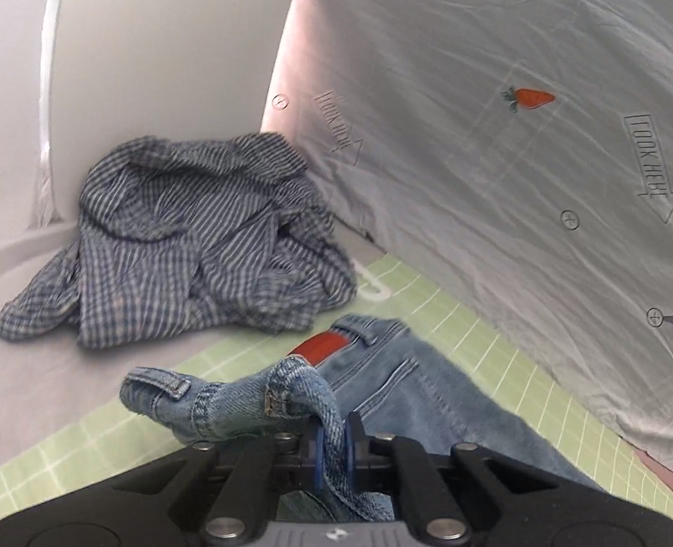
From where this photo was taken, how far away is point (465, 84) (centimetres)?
Roughly 45.8 cm.
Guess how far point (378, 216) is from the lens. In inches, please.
Roughly 24.6 in.
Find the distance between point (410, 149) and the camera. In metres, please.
Roughly 0.569 m.
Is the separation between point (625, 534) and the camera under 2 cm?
No.
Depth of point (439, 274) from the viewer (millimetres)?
Roughly 576 mm.
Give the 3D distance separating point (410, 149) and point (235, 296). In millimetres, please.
Roughly 374 mm.
